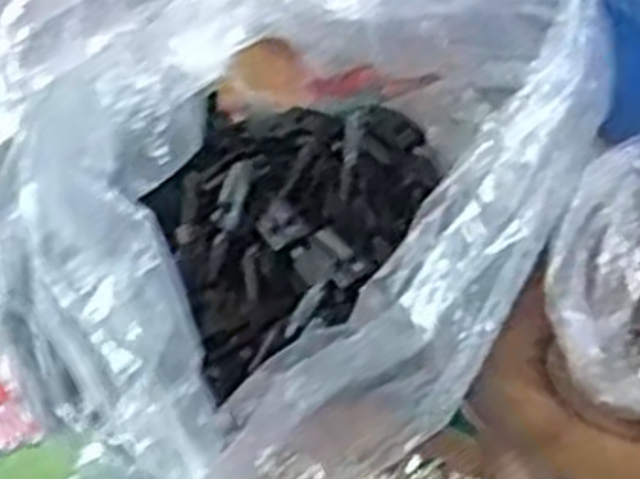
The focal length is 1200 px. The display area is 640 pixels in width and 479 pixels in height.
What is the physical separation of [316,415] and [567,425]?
0.266 ft

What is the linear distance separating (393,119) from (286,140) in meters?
0.040

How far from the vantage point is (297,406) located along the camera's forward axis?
30.8cm

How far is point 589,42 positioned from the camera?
0.363m

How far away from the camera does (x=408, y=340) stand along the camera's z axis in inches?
13.54

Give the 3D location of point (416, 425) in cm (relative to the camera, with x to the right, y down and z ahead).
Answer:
(2.5, 4.8, 31.4)

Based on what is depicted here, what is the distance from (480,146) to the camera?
369mm

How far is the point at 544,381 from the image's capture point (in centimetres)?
35.8

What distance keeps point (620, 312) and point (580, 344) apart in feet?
0.075

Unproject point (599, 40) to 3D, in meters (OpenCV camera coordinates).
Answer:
(0.083, -0.060, 0.367)

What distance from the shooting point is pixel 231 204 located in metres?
0.382

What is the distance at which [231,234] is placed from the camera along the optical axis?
1.247 ft

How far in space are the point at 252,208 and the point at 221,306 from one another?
0.038 meters

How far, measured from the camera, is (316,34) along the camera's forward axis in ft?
1.276

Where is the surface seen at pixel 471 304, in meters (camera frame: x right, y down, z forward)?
(0.042, 0.018, 0.342)

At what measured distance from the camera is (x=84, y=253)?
1.053 ft
